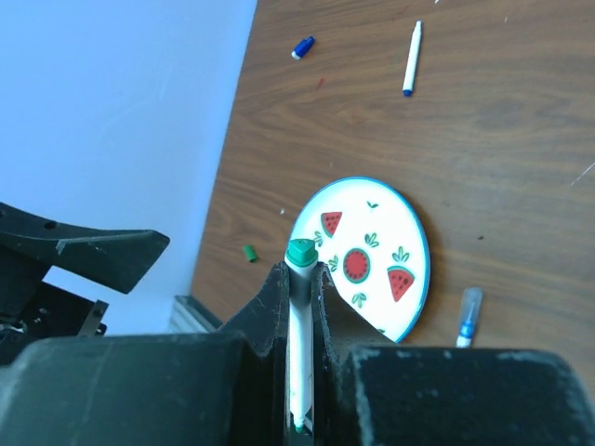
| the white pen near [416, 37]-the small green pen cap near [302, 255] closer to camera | the small green pen cap |
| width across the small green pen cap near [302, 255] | 1.2 centimetres |
